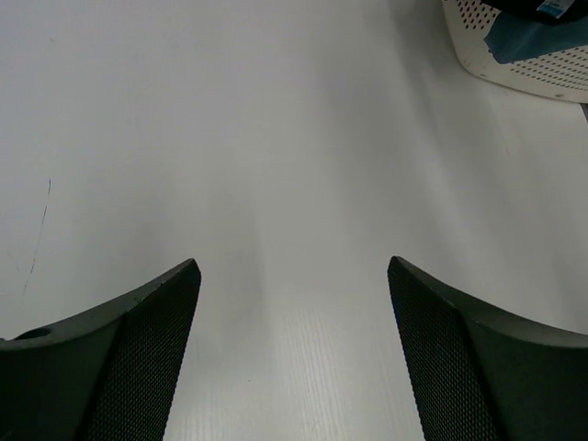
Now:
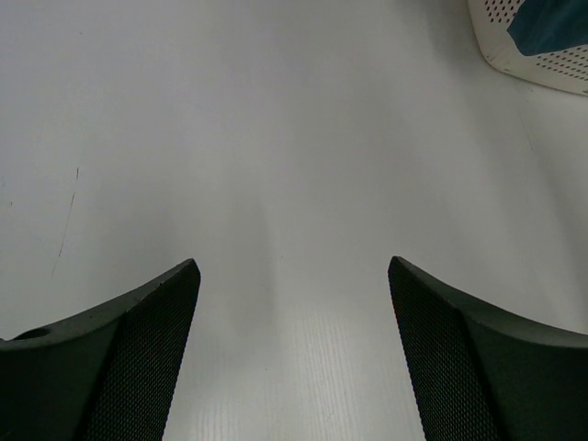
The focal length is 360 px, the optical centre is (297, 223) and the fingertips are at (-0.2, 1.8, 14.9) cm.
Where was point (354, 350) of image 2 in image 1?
[339, 357]
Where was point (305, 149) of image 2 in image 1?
[291, 151]
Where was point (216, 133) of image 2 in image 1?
[200, 136]
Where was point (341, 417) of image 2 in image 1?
[326, 426]
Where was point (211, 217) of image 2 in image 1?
[197, 219]
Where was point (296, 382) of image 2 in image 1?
[280, 392]
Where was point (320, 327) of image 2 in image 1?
[305, 333]
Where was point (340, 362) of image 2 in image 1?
[324, 370]
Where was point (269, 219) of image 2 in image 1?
[257, 221]
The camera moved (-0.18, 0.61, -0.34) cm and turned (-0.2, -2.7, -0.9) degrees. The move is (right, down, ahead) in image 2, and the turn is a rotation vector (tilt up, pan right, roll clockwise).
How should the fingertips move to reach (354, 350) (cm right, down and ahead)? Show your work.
Same point in image 1: (339, 357)
Lens distortion: small
With the camera's turn undone = (339, 357) rotated by (0.2, 2.7, 0.9) degrees = (354, 357)
Shift in y = 357 - 350 = 7 px, too small to triangulate
Depth by eye ≈ 34.6 cm
Right of the camera = (x - centre x) × depth / focal length = (354 - 297) × 34.6 / 360 = 5.5 cm
Down from the camera = (y - centre y) × depth / focal length = (350 - 223) × 34.6 / 360 = 12.2 cm
From the fingertips = (right, down, depth) - fingertips = (5.5, 12.2, 34.6) - (-0.2, 1.8, 14.9) = (5.7, 10.4, 19.7) cm
Between the fingers? no
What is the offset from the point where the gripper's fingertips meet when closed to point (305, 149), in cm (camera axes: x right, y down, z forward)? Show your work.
Same point in image 1: (291, 151)
Lens distortion: small
With the camera's turn undone = (291, 151) rotated by (0.2, 2.7, 0.9) degrees = (309, 150)
Shift in x = 309 - 305 = 4 px, too small to triangulate
Depth by eye ≈ 39.6 cm
Right of the camera = (x - centre x) × depth / focal length = (305 - 297) × 39.6 / 360 = 0.9 cm
Down from the camera = (y - centre y) × depth / focal length = (149 - 223) × 39.6 / 360 = -8.1 cm
From the fingertips = (right, down, depth) - fingertips = (0.9, -8.1, 39.6) - (-0.2, 1.8, 14.9) = (1.1, -9.9, 24.7) cm
Between the fingers? no
